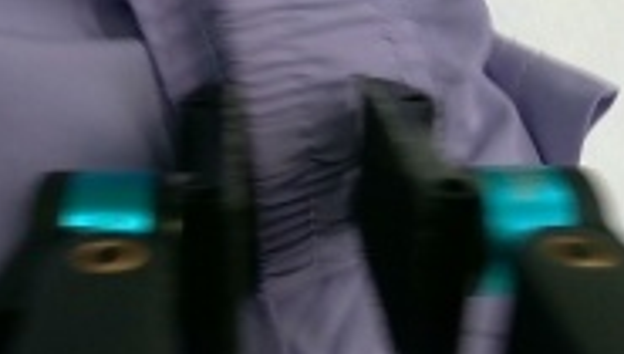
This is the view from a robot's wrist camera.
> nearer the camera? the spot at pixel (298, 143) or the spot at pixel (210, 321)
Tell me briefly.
Should be the spot at pixel (210, 321).
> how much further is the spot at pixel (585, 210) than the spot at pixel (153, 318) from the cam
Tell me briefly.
Close to 21 mm.
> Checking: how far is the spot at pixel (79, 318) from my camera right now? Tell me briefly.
Close to 63 mm.
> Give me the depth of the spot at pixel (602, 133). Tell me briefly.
I'd estimate 158 mm.
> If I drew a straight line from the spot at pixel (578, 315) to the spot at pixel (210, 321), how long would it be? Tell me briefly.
Somewhere around 41 mm.
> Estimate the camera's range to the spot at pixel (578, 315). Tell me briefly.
Estimated at 68 mm.
